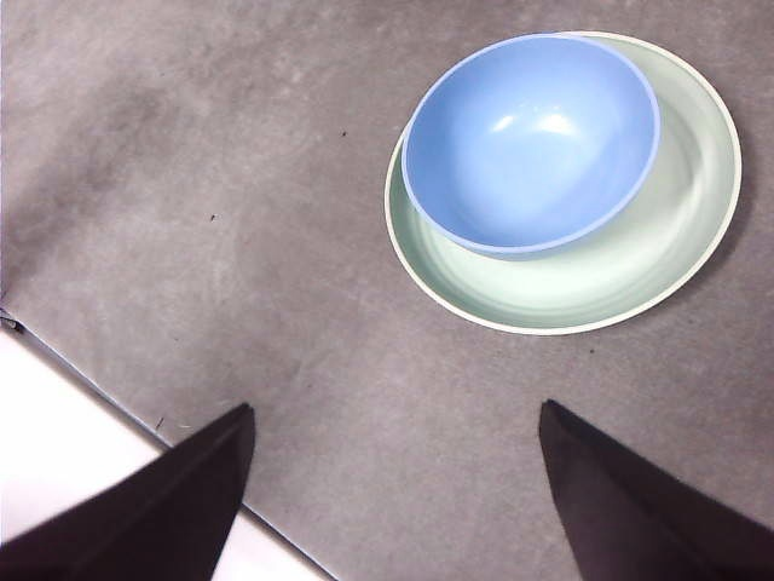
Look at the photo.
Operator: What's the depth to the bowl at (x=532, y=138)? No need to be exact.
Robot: Roughly 0.36 metres
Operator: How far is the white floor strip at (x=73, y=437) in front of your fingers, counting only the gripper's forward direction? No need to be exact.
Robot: Roughly 0.23 metres
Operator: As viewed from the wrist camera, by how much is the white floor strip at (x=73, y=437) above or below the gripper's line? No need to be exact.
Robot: Down by 0.17 metres
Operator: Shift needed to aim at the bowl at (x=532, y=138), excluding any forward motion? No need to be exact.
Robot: Right by 0.09 metres, up by 0.03 metres
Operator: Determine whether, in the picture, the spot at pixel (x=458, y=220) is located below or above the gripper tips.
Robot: Above
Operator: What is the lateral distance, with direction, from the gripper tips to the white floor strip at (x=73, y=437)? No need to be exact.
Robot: Left by 0.23 metres
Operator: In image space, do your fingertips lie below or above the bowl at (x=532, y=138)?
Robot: Below
